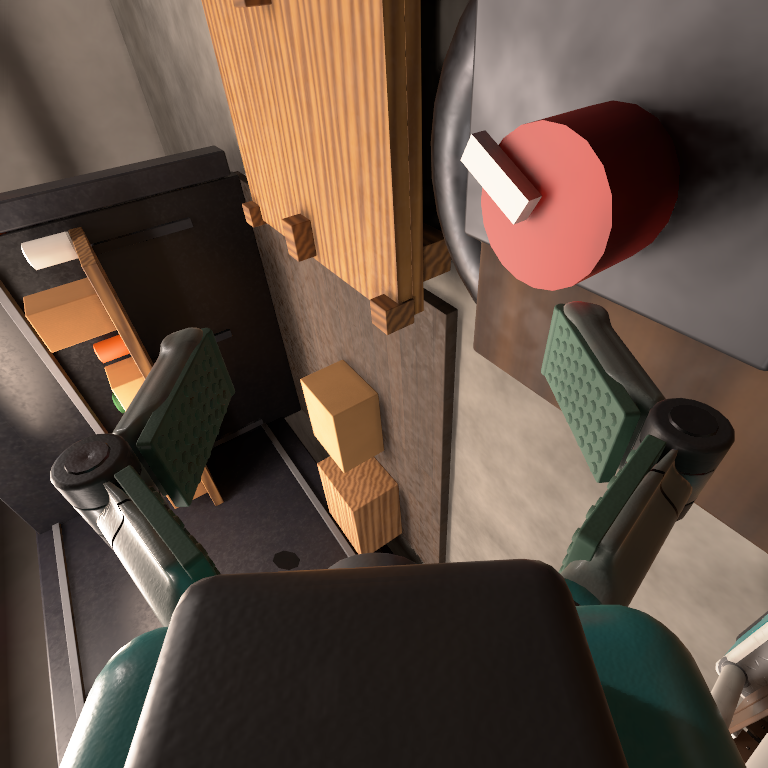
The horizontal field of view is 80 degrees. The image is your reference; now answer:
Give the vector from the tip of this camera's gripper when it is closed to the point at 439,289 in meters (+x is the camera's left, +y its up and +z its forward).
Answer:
(-0.212, 0.349, 1.590)

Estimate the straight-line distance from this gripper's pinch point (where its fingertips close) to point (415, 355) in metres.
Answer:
1.86

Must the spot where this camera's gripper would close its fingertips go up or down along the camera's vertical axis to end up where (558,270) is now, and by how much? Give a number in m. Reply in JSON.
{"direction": "up", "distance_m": 0.026}

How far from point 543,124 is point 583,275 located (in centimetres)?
4.5

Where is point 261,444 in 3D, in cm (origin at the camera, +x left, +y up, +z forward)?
(110.7, -54.7, 409.2)

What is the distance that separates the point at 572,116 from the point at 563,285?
4.9 cm

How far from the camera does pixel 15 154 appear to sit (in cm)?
437.6

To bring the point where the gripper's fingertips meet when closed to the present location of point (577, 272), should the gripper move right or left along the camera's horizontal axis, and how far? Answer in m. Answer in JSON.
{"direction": "right", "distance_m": 0.061}

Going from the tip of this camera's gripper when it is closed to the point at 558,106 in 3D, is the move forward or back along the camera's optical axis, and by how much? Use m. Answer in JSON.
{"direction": "forward", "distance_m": 0.022}

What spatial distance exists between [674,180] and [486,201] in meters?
0.06

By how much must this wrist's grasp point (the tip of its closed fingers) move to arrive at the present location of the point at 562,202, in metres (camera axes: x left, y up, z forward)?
(-0.054, 0.044, 0.000)

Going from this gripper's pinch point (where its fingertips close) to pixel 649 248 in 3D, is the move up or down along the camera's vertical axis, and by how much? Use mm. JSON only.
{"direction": "up", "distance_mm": 35}

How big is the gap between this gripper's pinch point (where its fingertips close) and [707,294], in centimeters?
10.4

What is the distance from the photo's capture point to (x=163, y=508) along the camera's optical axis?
0.08m

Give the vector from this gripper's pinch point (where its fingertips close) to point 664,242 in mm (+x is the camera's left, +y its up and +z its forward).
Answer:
(-91, 35, 12)

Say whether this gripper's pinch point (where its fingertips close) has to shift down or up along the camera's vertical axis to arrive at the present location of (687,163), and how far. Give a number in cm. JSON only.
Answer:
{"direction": "up", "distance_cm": 5.4}

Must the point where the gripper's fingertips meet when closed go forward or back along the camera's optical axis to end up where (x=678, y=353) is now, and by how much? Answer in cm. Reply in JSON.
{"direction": "forward", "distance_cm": 3.6}

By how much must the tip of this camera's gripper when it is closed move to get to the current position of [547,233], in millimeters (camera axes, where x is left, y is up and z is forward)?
(-53, 38, 10)

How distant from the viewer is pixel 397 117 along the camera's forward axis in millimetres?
1184

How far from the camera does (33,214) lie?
2450 mm
